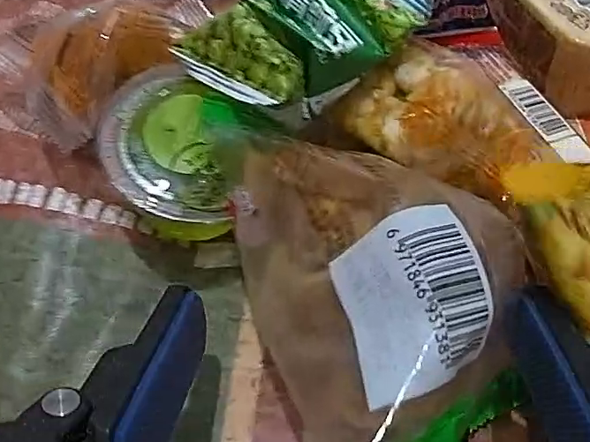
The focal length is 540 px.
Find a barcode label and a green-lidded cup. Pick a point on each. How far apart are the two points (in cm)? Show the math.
Barcode label: pixel (384, 280), depth ≈ 9.2 cm
Green-lidded cup: pixel (174, 139), depth ≈ 14.9 cm
Gap across the image ≈ 6.3 cm
Depth gap = 14.9 - 9.2 = 5.7 cm
Straight-line distance = √(gap across the image² + depth gap²) = √(6.3² + 5.7²) = 8.5 cm
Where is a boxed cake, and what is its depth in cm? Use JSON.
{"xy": [571, 25], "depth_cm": 20.2}
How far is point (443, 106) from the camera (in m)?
0.14
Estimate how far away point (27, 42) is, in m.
0.21
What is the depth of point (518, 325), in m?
0.10
